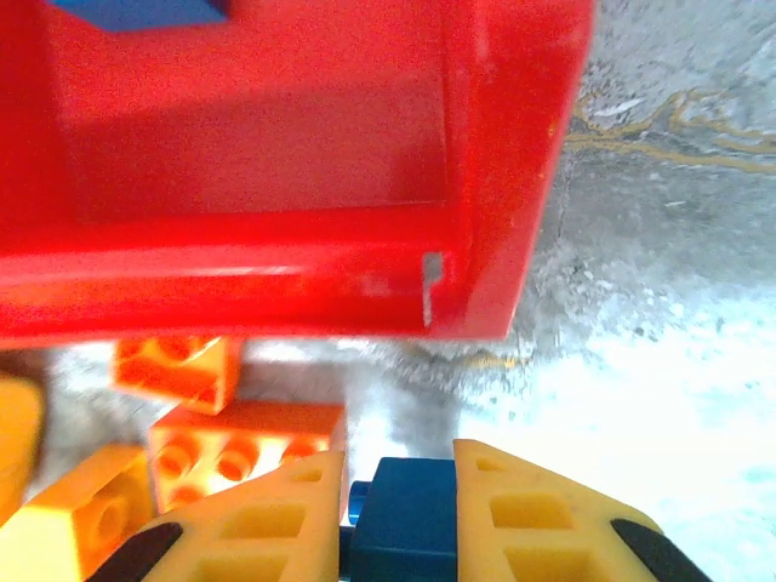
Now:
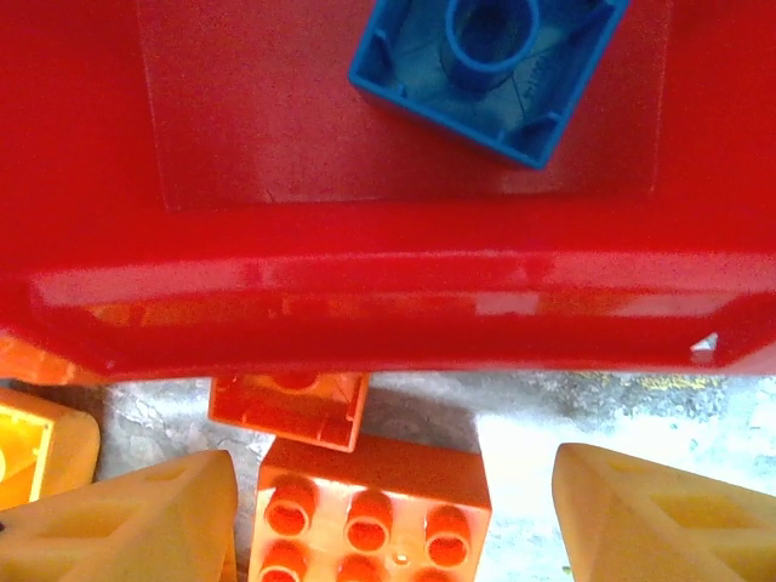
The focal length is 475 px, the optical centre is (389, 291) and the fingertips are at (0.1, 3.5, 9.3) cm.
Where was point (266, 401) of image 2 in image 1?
[156, 373]
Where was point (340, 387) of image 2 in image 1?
[213, 360]
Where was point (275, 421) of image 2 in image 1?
[161, 387]
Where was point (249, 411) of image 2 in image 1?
[142, 380]
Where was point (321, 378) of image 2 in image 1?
[196, 353]
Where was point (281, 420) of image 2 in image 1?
[166, 386]
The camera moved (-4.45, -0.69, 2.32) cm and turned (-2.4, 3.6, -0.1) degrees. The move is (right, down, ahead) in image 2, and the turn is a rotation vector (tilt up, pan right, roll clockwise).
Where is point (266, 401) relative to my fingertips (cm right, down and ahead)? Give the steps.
Match in image 1: (156, 373)
Lens distortion: small
Without the rotation = (156, 373) rotated by (2.4, -3.6, 0.1) degrees = (119, 355)
Shift in x = 119 - 266 = -147 px
Pixels from centre = 119 - 389 = -270 px
Depth = (focal length * move right - pixels from centre * move ahead) / shift = (475 * (-4.45) - (-270) * 2.32) / (-147) = (-2113.75 - (-626.4)) / (-147) = -1487.35 / (-147) = 10.1 cm
Right of the camera = (x - centre x) * depth / focal length = (266 - 389) * 10.1 / 475 = -2.6 cm
Down from the camera = (y - centre y) * depth / focal length = (401 - 291) * 10.1 / 475 = 2.3 cm
From the fingertips = (right, down, depth) - fingertips = (-2.6, 2.3, 10.1) - (0.1, 3.5, 9.3) = (-2.7, -1.2, 0.8) cm
Between the fingers? maybe
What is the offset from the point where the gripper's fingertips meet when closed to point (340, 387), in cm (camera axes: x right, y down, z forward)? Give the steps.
Match in image 1: (213, 360)
Lens distortion: small
Without the rotation = (213, 360) rotated by (2.4, -3.6, 0.1) degrees = (179, 341)
Shift in x = 179 - 340 = -161 px
Pixels from centre = 179 - 389 = -210 px
Depth = (focal length * move right - pixels from centre * move ahead) / shift = (475 * (-4.45) - (-210) * 2.32) / (-161) = (-2113.75 - (-487.2)) / (-161) = -1626.55 / (-161) = 10.1 cm
Right of the camera = (x - centre x) * depth / focal length = (340 - 389) * 10.1 / 475 = -1.0 cm
Down from the camera = (y - centre y) * depth / focal length = (387 - 291) * 10.1 / 475 = 2.0 cm
From the fingertips = (right, down, depth) - fingertips = (-1.0, 2.0, 10.1) - (0.1, 3.5, 9.3) = (-1.1, -1.5, 0.8) cm
Between the fingers? maybe
